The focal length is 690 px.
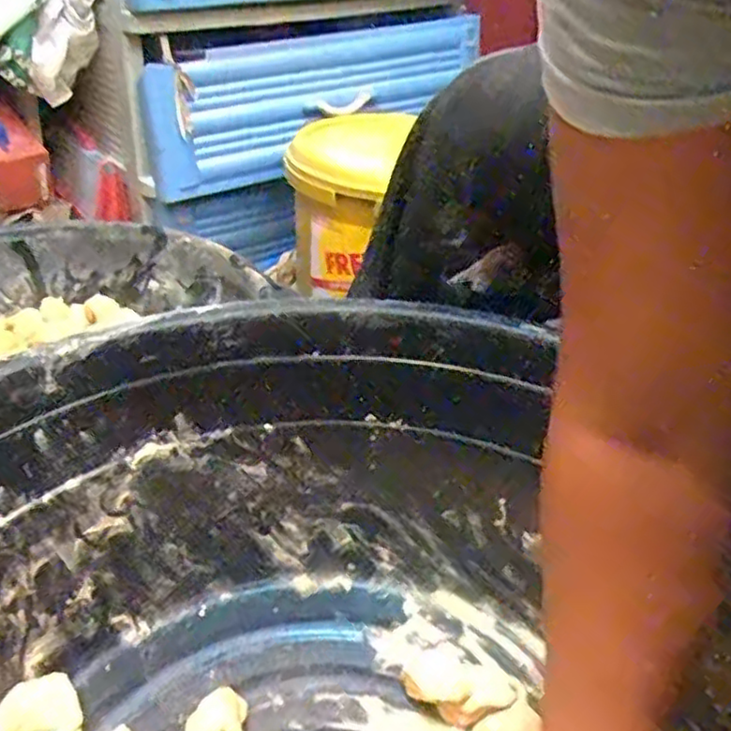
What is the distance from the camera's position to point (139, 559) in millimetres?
585

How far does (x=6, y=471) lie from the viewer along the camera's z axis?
0.485 m

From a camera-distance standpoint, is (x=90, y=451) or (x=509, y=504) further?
(x=509, y=504)

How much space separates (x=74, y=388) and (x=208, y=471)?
0.468 ft

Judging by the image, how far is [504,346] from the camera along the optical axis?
23.63 inches

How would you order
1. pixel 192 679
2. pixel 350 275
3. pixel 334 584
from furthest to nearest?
pixel 350 275 > pixel 334 584 > pixel 192 679

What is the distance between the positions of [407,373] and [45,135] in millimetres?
624

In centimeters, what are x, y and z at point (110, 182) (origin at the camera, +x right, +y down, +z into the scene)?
(-35.0, -25.1, 91.4)

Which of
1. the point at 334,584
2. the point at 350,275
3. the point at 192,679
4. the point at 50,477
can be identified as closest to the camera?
the point at 50,477

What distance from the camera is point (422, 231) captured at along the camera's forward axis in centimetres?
59.6

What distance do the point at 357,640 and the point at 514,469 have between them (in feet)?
0.659

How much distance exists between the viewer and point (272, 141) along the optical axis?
0.961m

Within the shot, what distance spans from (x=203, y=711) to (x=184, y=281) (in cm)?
59.1

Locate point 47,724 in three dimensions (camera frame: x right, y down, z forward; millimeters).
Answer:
(-235, 265, 497)

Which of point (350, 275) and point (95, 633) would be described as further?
point (350, 275)

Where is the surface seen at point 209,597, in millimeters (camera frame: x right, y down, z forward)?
(-143, 211, 626)

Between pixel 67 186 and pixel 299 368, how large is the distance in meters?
0.590

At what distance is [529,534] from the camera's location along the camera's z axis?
1.998ft

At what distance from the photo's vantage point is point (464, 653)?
1.986ft

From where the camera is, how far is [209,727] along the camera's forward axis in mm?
512

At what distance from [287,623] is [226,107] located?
2.123 feet

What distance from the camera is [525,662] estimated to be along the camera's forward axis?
60.8cm

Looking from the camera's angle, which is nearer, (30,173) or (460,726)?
(460,726)
